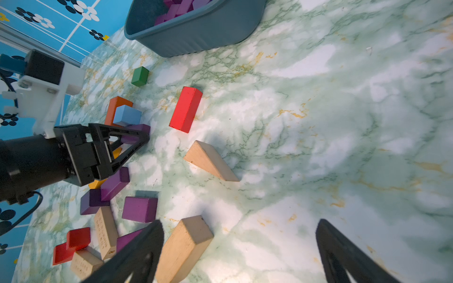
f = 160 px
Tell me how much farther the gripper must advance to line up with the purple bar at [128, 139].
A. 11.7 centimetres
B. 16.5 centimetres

B

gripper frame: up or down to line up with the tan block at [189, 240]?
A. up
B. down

B

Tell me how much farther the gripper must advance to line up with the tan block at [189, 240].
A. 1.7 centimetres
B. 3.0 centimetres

B

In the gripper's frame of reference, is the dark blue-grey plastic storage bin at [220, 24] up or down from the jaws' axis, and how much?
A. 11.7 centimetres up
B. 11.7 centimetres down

A

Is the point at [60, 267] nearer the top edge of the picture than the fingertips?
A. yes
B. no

B

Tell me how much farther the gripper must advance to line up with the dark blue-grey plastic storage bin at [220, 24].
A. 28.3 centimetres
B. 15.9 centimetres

B

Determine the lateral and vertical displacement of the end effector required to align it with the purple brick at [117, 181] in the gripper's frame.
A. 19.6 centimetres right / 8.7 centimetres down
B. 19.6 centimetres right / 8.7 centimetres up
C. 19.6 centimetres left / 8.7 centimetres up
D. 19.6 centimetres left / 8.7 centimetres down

D

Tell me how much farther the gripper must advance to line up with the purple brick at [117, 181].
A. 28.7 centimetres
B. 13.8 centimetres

B

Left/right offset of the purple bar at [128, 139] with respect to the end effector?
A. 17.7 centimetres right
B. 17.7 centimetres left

B

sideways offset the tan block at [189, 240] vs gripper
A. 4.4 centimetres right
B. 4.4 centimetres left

B

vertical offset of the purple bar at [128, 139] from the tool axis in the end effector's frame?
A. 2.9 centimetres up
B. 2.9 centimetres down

B

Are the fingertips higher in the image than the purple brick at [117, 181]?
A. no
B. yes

A

